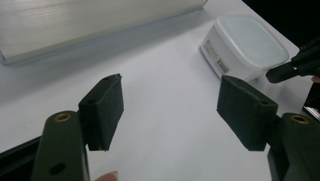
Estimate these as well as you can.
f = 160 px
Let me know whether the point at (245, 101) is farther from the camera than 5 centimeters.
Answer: Yes
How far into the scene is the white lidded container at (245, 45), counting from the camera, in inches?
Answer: Around 10 inches
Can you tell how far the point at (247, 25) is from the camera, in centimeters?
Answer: Around 28 centimeters
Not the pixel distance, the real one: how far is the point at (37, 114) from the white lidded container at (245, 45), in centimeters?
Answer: Around 28 centimeters
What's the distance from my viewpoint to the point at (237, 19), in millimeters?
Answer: Around 281 millimeters
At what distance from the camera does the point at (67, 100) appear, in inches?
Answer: Around 7 inches
